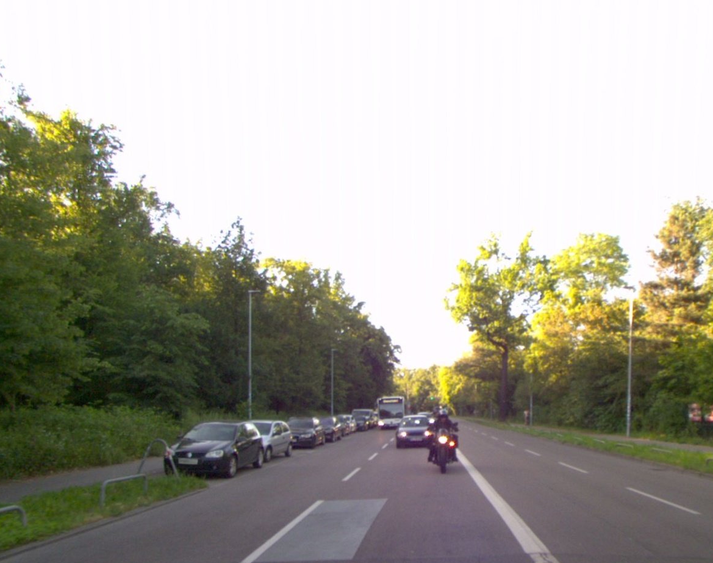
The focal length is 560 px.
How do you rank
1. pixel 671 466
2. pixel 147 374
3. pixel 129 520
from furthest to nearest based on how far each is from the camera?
pixel 147 374
pixel 671 466
pixel 129 520

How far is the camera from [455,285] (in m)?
67.2

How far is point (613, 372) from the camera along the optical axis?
35.5 metres

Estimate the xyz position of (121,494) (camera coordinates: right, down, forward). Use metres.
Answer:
(-4.58, 4.17, 10.84)

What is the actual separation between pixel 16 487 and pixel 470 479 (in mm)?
10551

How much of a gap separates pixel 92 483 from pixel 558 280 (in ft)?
186

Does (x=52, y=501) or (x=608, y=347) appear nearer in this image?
(x=52, y=501)

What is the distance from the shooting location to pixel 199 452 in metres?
14.0

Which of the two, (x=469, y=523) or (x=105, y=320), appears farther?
(x=105, y=320)

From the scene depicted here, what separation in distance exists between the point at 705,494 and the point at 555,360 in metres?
32.8

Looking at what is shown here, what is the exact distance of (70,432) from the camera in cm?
1759

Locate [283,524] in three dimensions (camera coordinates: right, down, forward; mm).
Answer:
(-1125, 3740, 8211)

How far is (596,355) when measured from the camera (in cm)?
3415

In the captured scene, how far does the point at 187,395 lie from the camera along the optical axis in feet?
93.9

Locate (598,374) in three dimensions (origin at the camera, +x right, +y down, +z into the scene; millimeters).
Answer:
(16265, 6013, 35065)

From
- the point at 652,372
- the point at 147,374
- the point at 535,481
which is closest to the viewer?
the point at 535,481

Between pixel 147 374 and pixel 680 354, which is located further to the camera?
pixel 680 354

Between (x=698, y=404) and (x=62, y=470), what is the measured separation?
26395 mm

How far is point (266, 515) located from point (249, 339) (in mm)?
31418

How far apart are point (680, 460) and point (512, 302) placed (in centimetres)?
4139

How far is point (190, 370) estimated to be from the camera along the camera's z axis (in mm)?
26572

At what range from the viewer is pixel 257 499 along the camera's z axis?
36.0 feet

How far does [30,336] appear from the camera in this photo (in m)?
12.0
